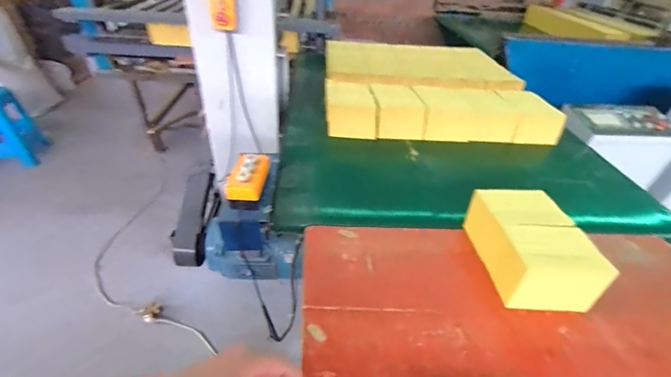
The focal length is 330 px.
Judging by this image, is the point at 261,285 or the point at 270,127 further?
the point at 261,285

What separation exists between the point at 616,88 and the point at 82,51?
321.4cm

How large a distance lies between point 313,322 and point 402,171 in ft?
2.22

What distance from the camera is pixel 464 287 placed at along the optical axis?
0.66 m

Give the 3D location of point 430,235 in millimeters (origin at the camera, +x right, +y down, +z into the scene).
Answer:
(223, 112, 776)

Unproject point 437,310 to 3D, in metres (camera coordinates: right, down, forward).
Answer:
(0.192, 0.232, 0.622)

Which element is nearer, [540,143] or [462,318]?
[462,318]

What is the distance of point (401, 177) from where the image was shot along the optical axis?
113.0 centimetres

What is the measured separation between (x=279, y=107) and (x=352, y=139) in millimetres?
389

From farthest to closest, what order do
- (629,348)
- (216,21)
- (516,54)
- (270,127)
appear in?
(516,54) → (270,127) → (216,21) → (629,348)

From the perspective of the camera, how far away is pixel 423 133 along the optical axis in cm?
114.1

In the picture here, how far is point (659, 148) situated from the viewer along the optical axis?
175.7 cm

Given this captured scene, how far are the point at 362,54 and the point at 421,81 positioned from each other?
331 mm

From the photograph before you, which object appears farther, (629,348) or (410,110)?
(410,110)

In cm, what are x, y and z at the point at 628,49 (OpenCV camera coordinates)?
(174.2, -82.8, 202.9)

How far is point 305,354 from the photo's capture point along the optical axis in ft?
1.76

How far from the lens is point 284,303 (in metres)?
1.53

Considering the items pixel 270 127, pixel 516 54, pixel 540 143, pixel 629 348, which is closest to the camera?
pixel 629 348

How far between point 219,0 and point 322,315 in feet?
3.20

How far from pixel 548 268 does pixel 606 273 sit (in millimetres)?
87

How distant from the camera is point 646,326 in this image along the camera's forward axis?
0.62 meters

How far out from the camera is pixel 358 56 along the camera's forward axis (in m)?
1.46

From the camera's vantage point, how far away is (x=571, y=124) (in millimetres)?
1672
